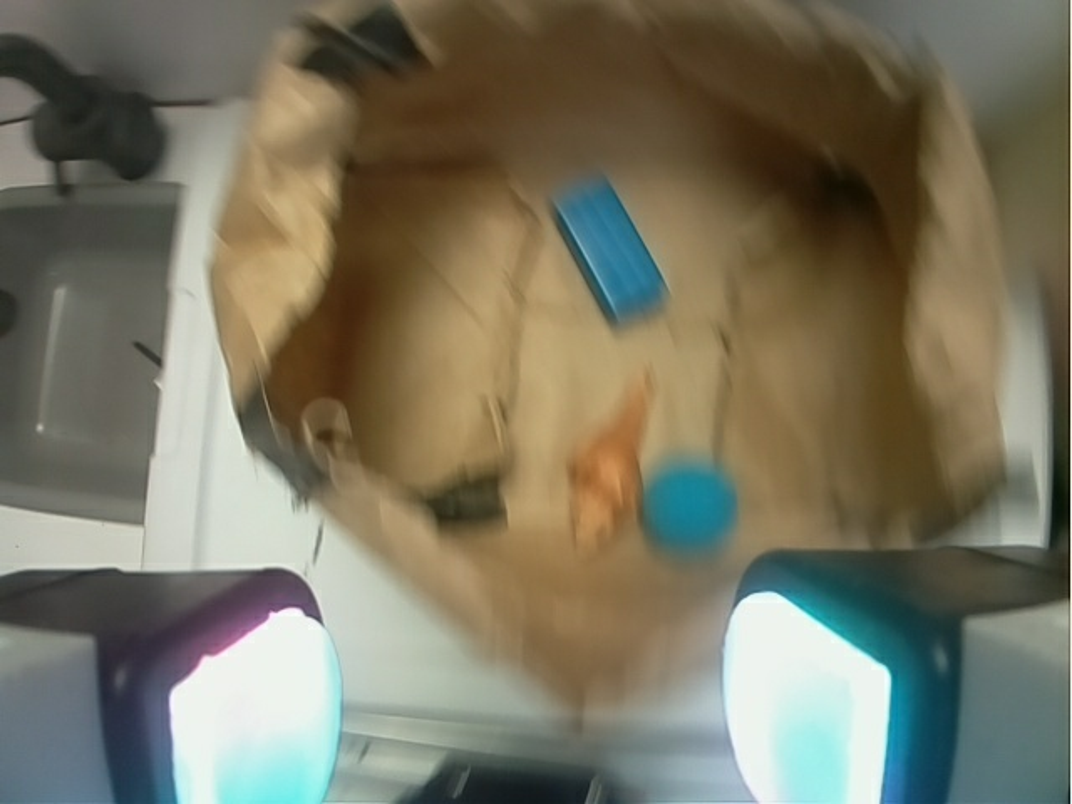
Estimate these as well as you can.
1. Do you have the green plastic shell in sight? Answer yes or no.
no
2. Locate the shell with one point.
x=605, y=473
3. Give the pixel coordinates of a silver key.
can't see any silver key
